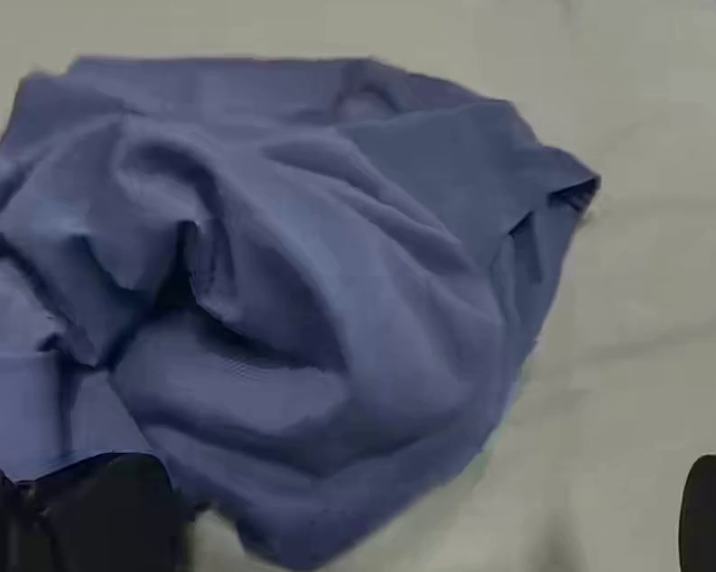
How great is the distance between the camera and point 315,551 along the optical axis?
0.443 ft

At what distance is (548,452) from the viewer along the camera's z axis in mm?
158

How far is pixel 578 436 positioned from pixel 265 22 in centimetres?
37.4

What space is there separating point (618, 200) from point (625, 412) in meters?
0.125

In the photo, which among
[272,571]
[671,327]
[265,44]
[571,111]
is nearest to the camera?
[272,571]

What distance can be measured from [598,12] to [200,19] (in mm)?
397

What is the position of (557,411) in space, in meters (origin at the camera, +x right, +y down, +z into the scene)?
(0.068, 0.046, 0.168)

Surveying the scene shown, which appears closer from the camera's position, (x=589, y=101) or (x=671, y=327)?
(x=671, y=327)

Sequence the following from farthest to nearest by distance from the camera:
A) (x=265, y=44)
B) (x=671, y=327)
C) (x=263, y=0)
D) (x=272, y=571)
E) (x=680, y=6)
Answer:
(x=680, y=6)
(x=263, y=0)
(x=265, y=44)
(x=671, y=327)
(x=272, y=571)

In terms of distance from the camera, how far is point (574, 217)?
218mm

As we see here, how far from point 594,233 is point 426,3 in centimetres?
30.8

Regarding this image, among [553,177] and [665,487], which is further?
[553,177]

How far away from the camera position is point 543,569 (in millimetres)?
133

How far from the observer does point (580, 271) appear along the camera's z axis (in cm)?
21.0

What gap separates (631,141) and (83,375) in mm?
310

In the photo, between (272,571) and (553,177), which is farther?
(553,177)

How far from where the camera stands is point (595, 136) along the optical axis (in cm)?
28.0

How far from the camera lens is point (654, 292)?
20.1cm

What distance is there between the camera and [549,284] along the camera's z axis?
195mm

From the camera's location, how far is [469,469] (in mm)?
155

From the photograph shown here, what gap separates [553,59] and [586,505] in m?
0.330

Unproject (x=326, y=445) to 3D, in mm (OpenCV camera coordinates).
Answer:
(-9, 44, 137)

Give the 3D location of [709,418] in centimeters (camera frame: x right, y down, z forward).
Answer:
(13.0, 5.5, 16.1)
